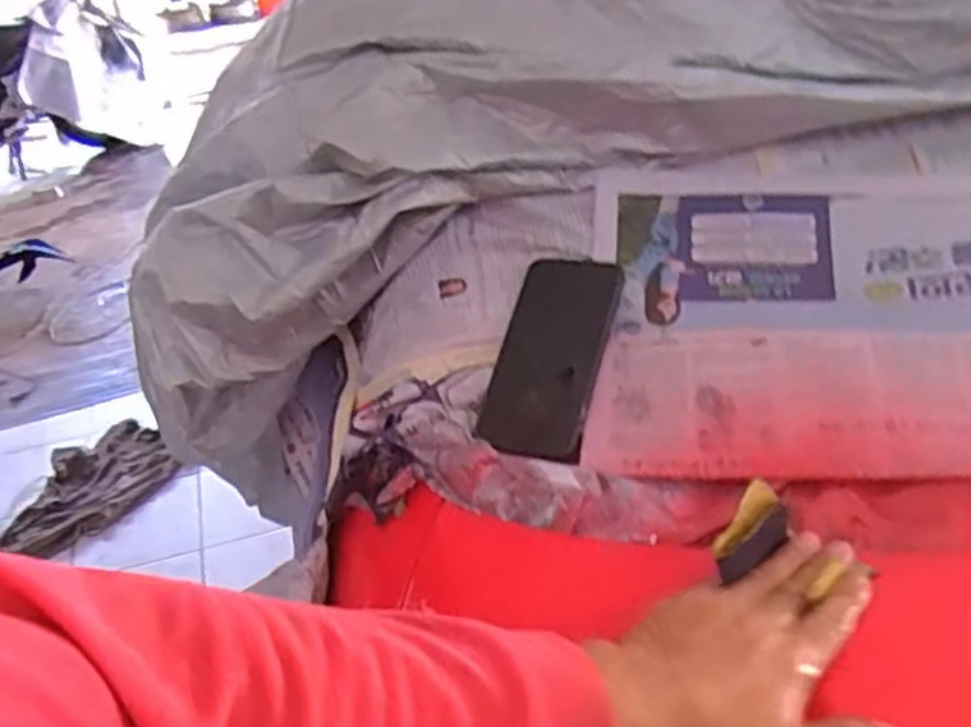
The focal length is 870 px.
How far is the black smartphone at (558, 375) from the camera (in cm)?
68.1
